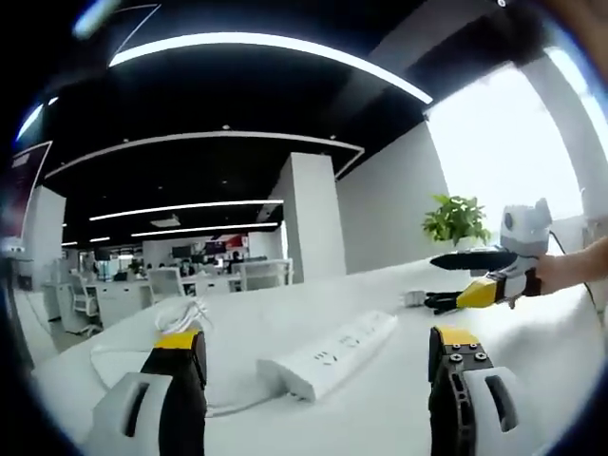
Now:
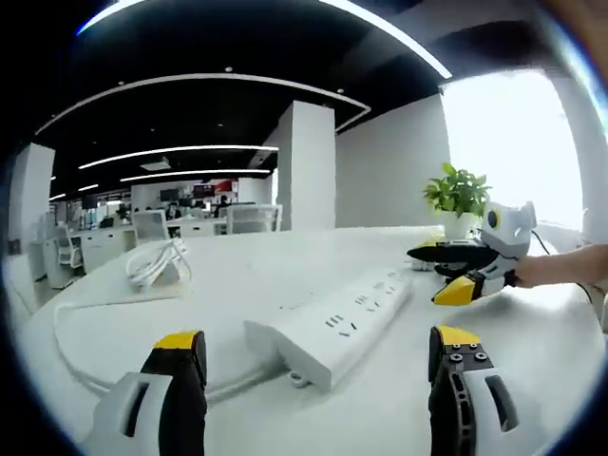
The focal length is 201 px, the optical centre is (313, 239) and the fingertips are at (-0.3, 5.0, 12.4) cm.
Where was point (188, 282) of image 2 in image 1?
[210, 333]
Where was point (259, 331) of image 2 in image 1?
[267, 364]
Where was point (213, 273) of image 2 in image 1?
[232, 325]
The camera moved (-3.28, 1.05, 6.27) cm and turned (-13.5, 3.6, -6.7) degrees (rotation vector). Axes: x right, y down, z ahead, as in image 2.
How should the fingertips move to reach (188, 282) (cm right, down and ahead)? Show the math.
Same point in image 1: (210, 333)
Lens distortion: too large to triangulate
Depth by eye ≈ 25.9 cm
Right of the camera ≈ -19.0 cm
Down from the camera ≈ 6.6 cm
Offset = (right, down, depth) − fingertips = (-19.0, 6.6, 25.9) − (-0.3, 5.0, 12.4) = (-18.7, 1.6, 13.5) cm
Between the fingers? no
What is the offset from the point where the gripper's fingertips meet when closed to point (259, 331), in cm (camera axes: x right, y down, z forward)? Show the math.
Same point in image 1: (267, 364)
Lens distortion: too large to triangulate
Depth by eye ≈ 14.1 cm
Right of the camera ≈ -4.2 cm
Down from the camera ≈ 7.1 cm
Offset = (right, down, depth) − fingertips = (-4.2, 7.1, 14.1) − (-0.3, 5.0, 12.4) = (-3.9, 2.1, 1.7) cm
Between the fingers? no
